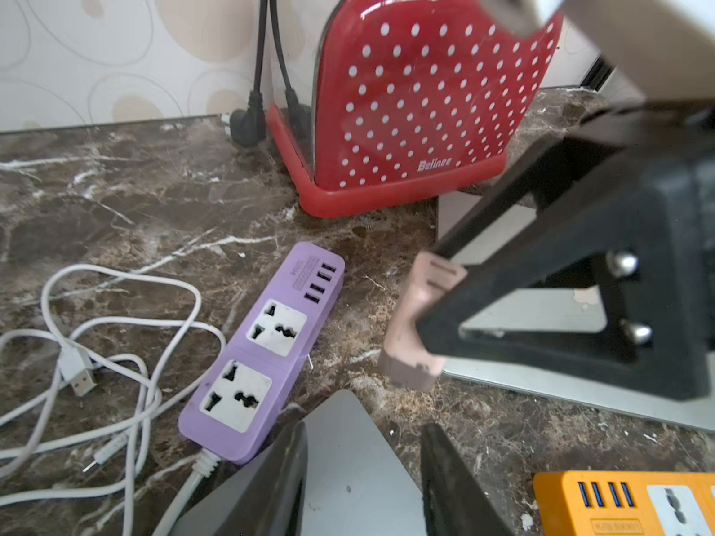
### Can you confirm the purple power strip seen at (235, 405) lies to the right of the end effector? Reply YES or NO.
NO

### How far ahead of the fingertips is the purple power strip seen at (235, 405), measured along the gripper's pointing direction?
0.073 m.

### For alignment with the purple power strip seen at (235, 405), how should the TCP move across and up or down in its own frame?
0.080 m to the left, 0.071 m down.

